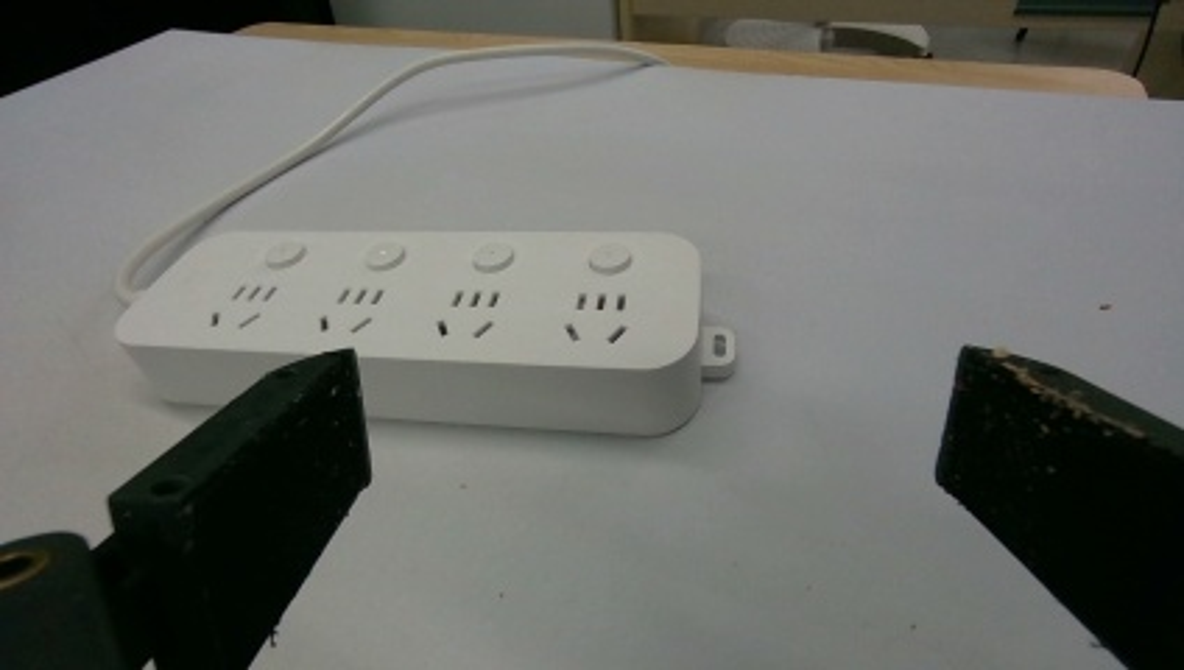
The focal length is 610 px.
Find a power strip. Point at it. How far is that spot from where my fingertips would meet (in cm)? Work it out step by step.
Where the fingertips would meet: pixel (639, 370), depth ≈ 11.2 cm
Power strip: pixel (420, 328), depth ≈ 19.5 cm
Forward = object depth − fingertip depth = 19.5 − 11.2 = 8.3 cm
Right of the fingertips ≈ -6.3 cm
Down from the fingertips ≈ -0.9 cm
Straight-line distance = √(forward² + right² + down²) = √(8.3² + (-6.3)² + (-0.9)²) = 10.5 cm
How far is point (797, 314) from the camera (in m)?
0.22
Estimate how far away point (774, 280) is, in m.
0.24
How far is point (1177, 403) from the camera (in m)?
0.18
